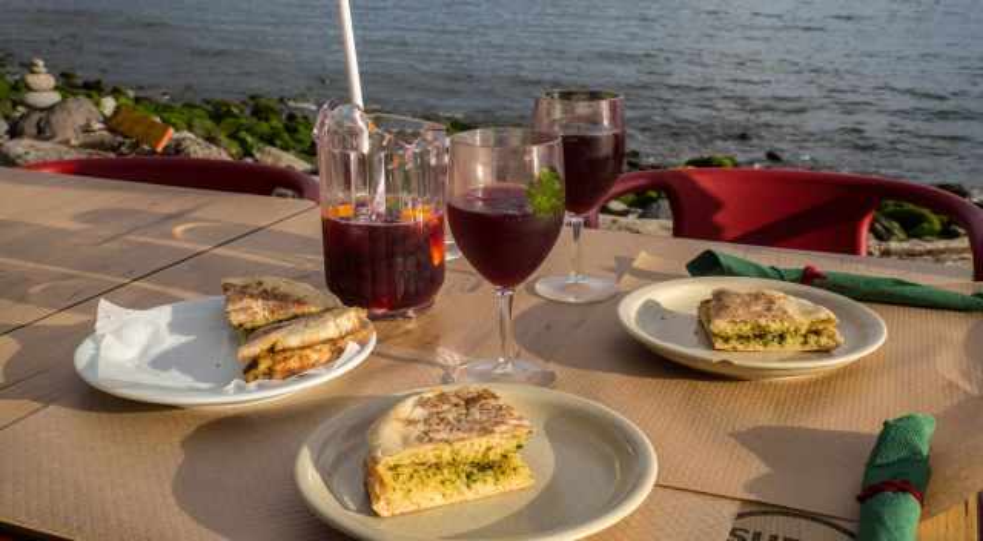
### between the sandwich half at (446, 451) and the glass pitcher which is further from camera
glass pitcher

### How much is the width of the wine glass at (506, 226)? (in mm)
73

### Tell me if the glass pitcher would slide into a 69 mm opening without touching the sides. Reply YES or NO.
NO.

### Along whichever side is longest, how long is the glass pitcher? (in mm)
150

### The white plate at (195, 365), length end to end? (in mm)
191

